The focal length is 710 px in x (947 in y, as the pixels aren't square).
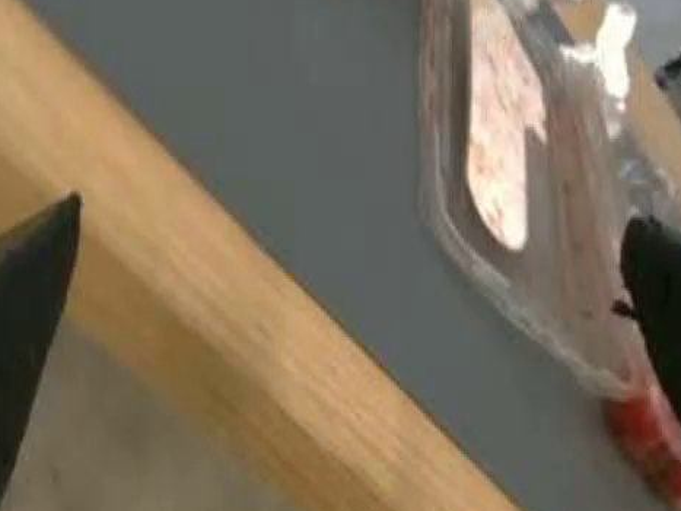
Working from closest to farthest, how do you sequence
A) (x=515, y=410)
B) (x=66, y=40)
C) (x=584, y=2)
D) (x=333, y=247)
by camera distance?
(x=66, y=40), (x=333, y=247), (x=515, y=410), (x=584, y=2)

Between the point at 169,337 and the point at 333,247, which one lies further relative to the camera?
the point at 333,247

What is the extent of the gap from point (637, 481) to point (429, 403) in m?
0.145

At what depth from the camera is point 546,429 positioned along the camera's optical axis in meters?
0.259

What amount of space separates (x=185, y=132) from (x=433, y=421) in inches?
3.75

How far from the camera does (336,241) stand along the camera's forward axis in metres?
0.208

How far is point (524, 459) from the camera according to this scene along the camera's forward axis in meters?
0.240

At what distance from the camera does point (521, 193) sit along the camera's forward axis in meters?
0.310

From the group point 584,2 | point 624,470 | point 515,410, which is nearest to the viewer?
point 515,410

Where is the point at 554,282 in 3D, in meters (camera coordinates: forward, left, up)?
(0.301, -0.089, -0.008)

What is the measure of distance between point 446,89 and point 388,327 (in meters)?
0.119

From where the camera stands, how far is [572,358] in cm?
28.0

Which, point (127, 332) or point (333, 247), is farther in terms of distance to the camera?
point (333, 247)

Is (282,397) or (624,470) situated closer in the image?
(282,397)

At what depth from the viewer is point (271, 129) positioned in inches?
8.09

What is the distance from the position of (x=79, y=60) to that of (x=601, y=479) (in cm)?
22.2

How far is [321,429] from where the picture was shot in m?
0.177

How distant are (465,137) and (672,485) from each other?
0.462 ft

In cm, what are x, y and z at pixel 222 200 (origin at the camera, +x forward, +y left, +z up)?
(18.0, 3.0, 1.1)

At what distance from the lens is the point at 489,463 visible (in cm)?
22.3

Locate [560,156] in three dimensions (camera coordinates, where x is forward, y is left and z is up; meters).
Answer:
(0.370, -0.112, 0.038)

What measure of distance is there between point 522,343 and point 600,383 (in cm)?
3.4

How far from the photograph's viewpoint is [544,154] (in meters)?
0.350
